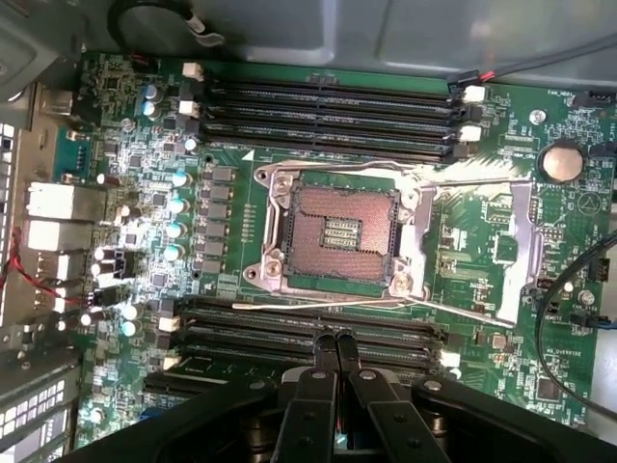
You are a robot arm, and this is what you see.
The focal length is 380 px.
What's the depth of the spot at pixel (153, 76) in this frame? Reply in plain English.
It's roughly 219 mm from the lens.
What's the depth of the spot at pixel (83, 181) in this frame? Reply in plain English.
It's roughly 218 mm from the lens.
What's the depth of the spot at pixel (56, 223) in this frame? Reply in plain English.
It's roughly 192 mm from the lens.
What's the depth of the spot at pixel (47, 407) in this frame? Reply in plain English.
It's roughly 196 mm from the lens.
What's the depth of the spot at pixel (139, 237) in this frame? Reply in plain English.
It's roughly 218 mm from the lens.
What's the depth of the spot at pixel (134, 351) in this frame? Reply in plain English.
It's roughly 218 mm from the lens.
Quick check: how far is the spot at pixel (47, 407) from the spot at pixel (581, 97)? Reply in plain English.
About 325 mm.
